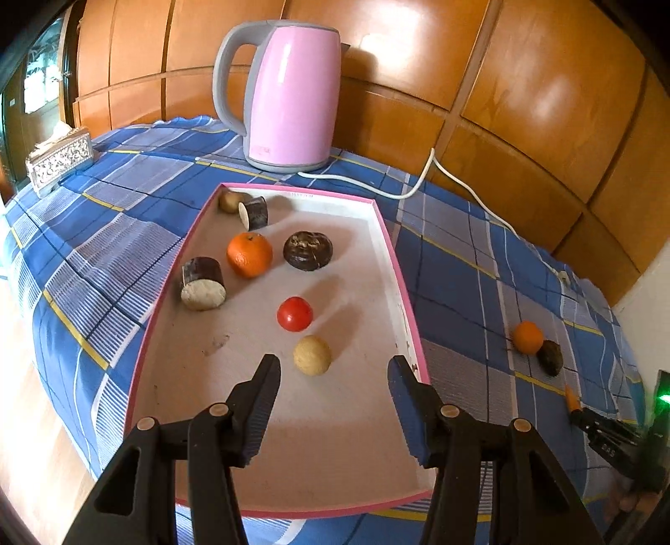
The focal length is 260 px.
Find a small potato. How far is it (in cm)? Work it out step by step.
Pixel: (313, 356)
Edge pixels: (298, 341), (327, 370)
Size in pixels = √((327 - 298)² + (370 - 341)²) = 41 px
Real size ≈ 2.6 cm
Depth = focal length × real size / size in pixels = 260 × 2.6 / 41 = 16.5 cm
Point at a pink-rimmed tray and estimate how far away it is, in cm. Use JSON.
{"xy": [333, 455], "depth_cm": 13.9}
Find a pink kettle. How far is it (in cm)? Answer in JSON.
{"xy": [287, 127], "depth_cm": 30.1}
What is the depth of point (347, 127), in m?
0.447
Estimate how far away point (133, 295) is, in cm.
17.6
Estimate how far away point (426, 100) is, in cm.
36.4
